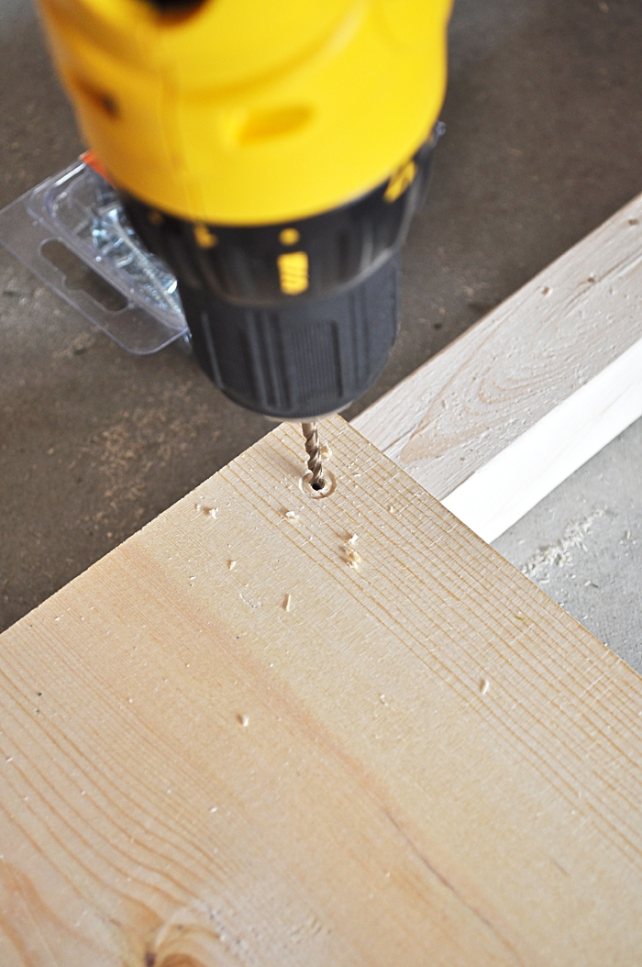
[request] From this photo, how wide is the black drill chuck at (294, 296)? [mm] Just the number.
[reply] 44
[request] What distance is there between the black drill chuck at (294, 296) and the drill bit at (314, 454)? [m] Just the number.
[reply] 0.109
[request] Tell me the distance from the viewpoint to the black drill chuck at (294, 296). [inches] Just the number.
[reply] 11.9
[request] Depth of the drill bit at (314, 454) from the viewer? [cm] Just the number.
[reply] 40.6
